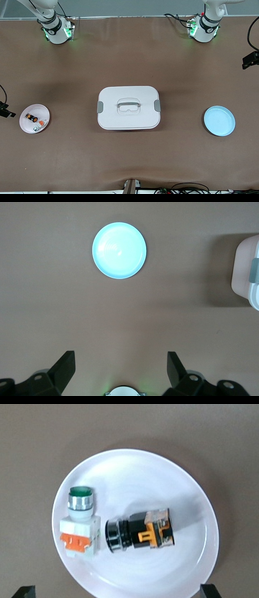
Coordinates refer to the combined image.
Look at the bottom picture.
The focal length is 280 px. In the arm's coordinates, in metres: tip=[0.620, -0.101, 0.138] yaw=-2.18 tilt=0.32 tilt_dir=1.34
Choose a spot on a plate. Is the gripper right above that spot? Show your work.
Plate: at (141, 581)
Spot straight below the gripper: (157, 524)
Offset right in the picture ≈ -0.025 m
Offset up in the picture ≈ -0.086 m
Picture right, in the arm's axes = (cos(yaw), sin(yaw)) = (cos(-2.18), sin(-2.18)) = (-0.572, -0.820)
Picture up, in the arm's axes = (-sin(yaw), cos(yaw)) = (0.820, -0.572)
Move = offset right · picture right + offset up · picture up = -0.025 · (-0.572, -0.820) + (-0.086) · (0.820, -0.572) = (-0.056, 0.070) m
Target = tip + move = (0.620, -0.101) + (-0.056, 0.070) = (0.564, -0.031) m
Distance to move = √((-0.056)² + 0.070²) = 0.090 m
Lined up (within 0.02 m)? 0.090 ≥ 0.02, so no
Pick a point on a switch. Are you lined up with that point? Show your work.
Switch: at (139, 529)
Spot straight below the gripper: (157, 524)
Offset right in the picture ≈ -0.017 m
Offset up in the picture ≈ -0.007 m
Picture right, in the arm's axes = (cos(yaw), sin(yaw)) = (cos(-2.18), sin(-2.18)) = (-0.572, -0.820)
Picture up, in the arm's axes = (-sin(yaw), cos(yaw)) = (0.820, -0.572)
Move = offset right · picture right + offset up · picture up = -0.017 · (-0.572, -0.820) + (-0.007) · (0.820, -0.572) = (0.004, 0.018) m
Target = tip + move = (0.620, -0.101) + (0.004, 0.018) = (0.624, -0.083) m
Distance to move = √(0.004² + 0.018²) = 0.018 m
Lined up (within 0.02 m)? 0.018 < 0.02, so yes
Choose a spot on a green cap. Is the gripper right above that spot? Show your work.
Green cap: at (80, 492)
Spot straight below the gripper: (157, 524)
Offset right in the picture ≈ -0.085 m
Offset up in the picture ≈ 0.025 m
Picture right, in the arm's axes = (cos(yaw), sin(yaw)) = (cos(-2.18), sin(-2.18)) = (-0.572, -0.820)
Picture up, in the arm's axes = (-sin(yaw), cos(yaw)) = (0.820, -0.572)
Move = offset right · picture right + offset up · picture up = -0.085 · (-0.572, -0.820) + 0.025 · (0.820, -0.572) = (0.069, 0.055) m
Target = tip + move = (0.620, -0.101) + (0.069, 0.055) = (0.689, -0.046) m
Distance to move = √(0.069² + 0.055²) = 0.088 m
Lined up (within 0.02 m)? 0.088 ≥ 0.02, so no
